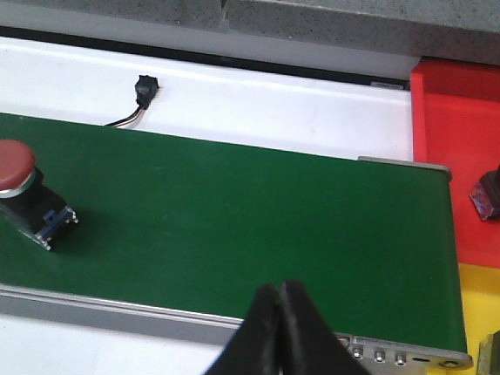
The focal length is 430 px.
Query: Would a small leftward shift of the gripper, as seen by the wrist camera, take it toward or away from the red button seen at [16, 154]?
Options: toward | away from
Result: toward
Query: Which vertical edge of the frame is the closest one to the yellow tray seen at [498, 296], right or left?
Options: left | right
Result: right
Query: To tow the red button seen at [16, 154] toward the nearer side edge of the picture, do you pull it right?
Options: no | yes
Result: no
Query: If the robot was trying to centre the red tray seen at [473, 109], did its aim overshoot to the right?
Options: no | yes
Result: no
